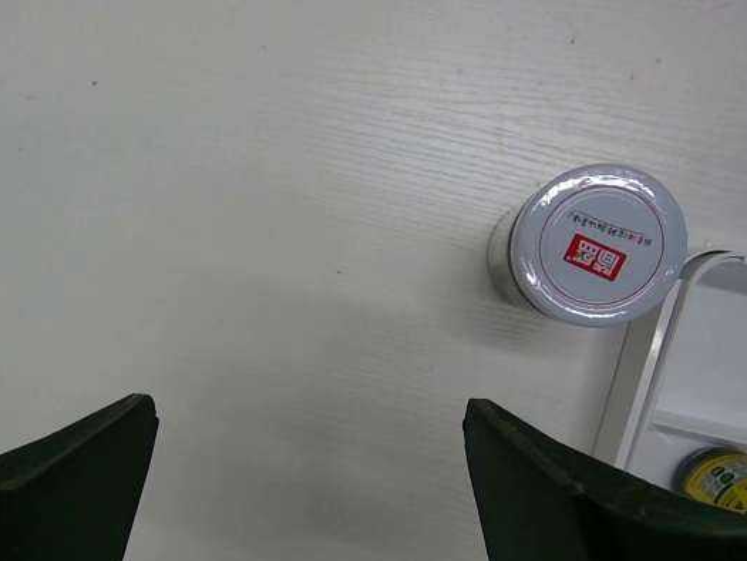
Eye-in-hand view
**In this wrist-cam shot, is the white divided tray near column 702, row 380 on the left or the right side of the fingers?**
Going by the photo, right.

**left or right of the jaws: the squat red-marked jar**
Going by the photo, right.

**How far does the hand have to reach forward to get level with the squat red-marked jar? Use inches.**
Approx. 3.1 inches.

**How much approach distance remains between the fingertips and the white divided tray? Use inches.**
Around 3.5 inches forward.

